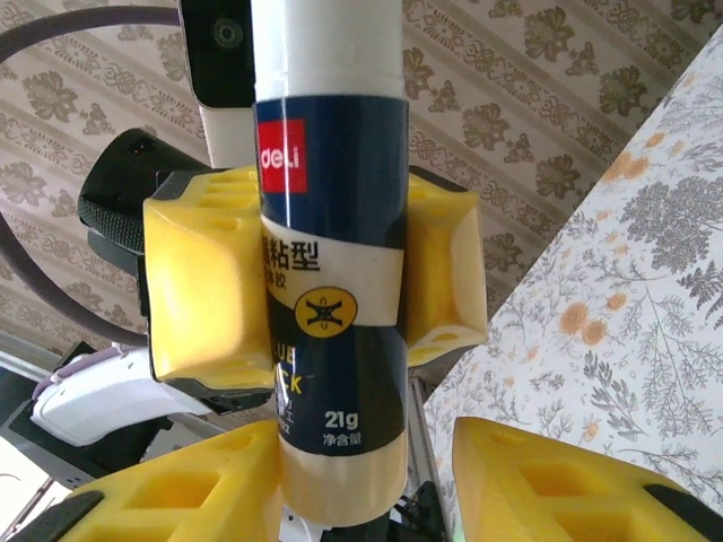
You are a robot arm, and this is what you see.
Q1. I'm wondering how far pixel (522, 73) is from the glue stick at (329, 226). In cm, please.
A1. 65.1

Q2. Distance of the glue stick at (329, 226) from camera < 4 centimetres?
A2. no

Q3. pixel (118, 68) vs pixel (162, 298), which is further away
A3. pixel (118, 68)

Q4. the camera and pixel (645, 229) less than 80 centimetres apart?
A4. yes

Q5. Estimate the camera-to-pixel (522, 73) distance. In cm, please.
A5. 61.2

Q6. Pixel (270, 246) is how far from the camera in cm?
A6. 6.7

